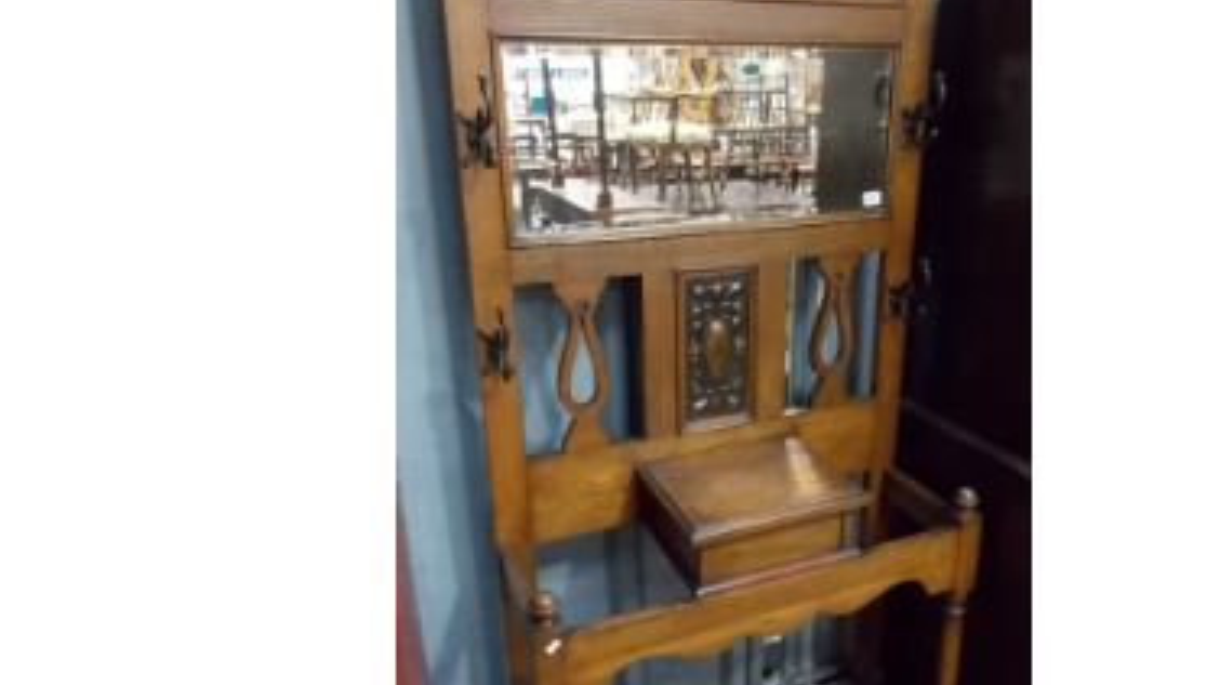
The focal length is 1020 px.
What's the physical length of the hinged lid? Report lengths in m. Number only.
0.37
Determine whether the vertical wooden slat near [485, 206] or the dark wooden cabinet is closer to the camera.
vertical wooden slat
